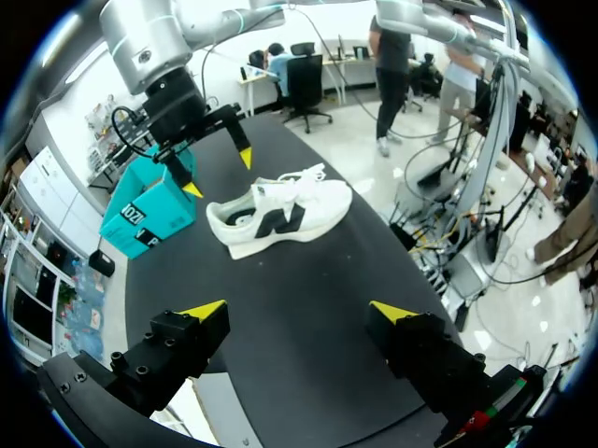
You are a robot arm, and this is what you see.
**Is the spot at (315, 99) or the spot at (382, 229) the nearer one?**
Comparing the spot at (315, 99) and the spot at (382, 229), the smaller distance from the camera belongs to the spot at (382, 229).

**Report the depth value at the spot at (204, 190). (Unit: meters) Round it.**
The spot at (204, 190) sits 0.57m from the camera.

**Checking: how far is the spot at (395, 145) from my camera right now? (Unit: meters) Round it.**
Along the camera's viewing axis, the spot at (395, 145) is 1.81m out.

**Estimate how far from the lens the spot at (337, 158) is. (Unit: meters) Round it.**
The camera depth at the spot at (337, 158) is 1.78m.

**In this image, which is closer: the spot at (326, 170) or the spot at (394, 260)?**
In the comparison between the spot at (326, 170) and the spot at (394, 260), the closer to the camera is the spot at (394, 260).

